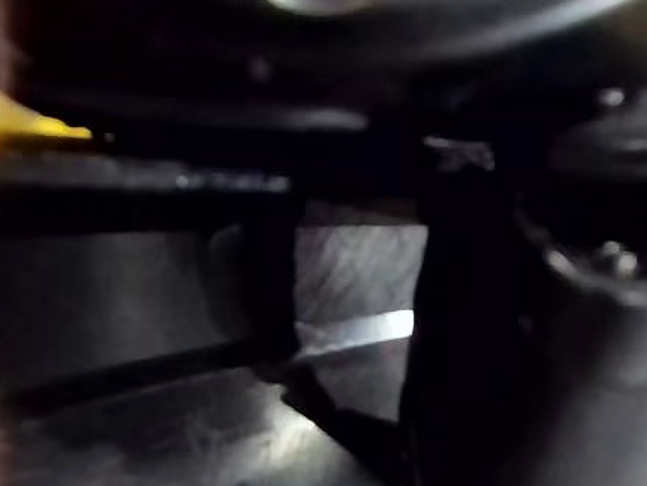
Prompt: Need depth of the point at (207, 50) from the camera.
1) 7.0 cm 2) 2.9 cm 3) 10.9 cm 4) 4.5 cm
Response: 4) 4.5 cm

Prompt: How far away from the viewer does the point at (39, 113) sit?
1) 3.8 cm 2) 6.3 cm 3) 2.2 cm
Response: 2) 6.3 cm

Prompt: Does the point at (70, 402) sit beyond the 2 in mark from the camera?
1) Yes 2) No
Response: 1) Yes

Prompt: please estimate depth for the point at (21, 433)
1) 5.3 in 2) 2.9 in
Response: 2) 2.9 in

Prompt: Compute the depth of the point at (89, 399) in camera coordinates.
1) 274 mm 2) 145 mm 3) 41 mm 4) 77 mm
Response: 4) 77 mm

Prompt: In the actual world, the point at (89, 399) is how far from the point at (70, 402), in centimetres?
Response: 0.3 cm

